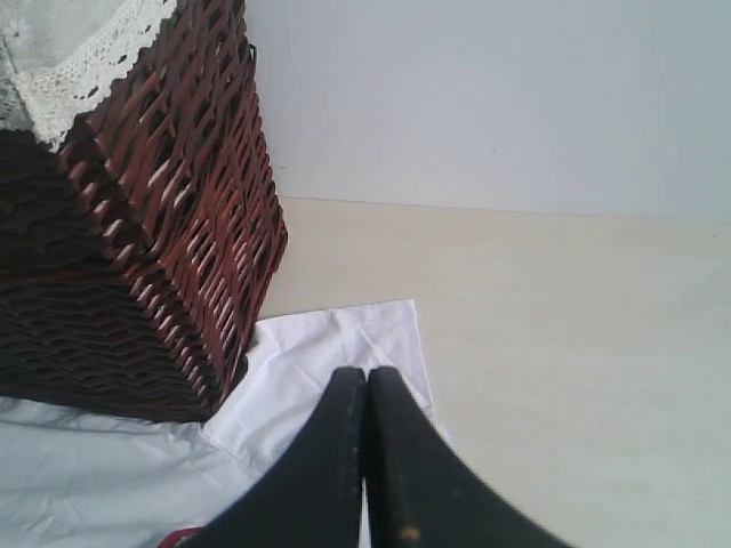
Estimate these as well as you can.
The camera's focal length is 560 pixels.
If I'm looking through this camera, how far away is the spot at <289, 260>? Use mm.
561 mm
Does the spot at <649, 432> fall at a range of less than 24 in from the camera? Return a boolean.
true
